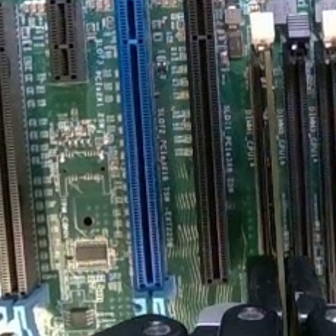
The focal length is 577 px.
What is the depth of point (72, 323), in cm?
18.4
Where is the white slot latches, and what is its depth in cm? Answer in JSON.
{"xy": [262, 29], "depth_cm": 16.3}
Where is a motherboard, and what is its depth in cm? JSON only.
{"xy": [89, 197], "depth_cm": 18.3}
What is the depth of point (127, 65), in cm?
17.3
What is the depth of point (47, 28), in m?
0.18
